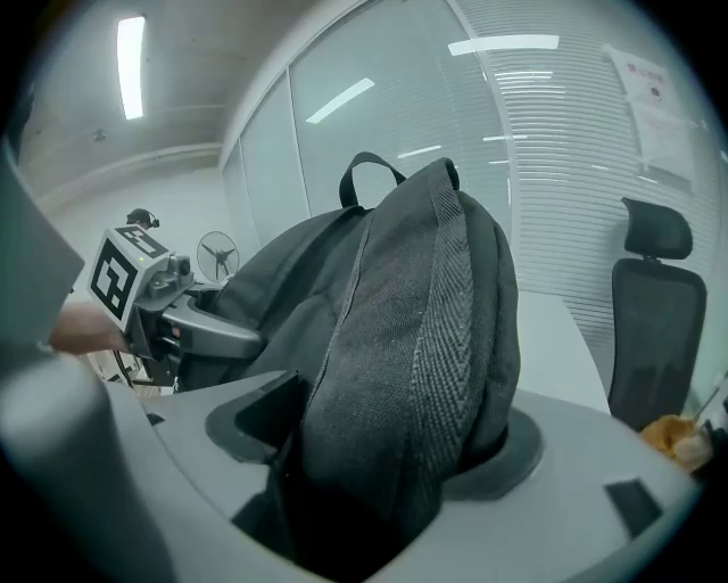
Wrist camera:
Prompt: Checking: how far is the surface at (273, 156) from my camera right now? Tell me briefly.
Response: From the lens, the surface at (273, 156) is about 1064 millimeters away.

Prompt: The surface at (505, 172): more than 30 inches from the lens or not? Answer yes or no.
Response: no

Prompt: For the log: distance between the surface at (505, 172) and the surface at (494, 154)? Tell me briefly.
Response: The 3D distance between the surface at (505, 172) and the surface at (494, 154) comes to 74 millimeters.

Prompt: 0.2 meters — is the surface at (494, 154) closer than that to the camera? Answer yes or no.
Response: no

